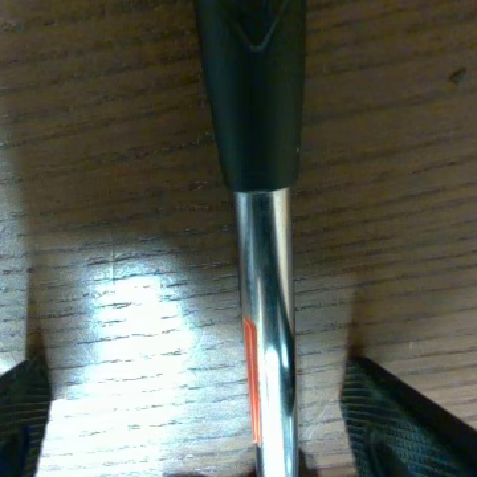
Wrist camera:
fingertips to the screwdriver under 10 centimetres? yep
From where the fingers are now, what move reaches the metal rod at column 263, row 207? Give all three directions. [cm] right 1.2, then up 4.5, then back 0.3
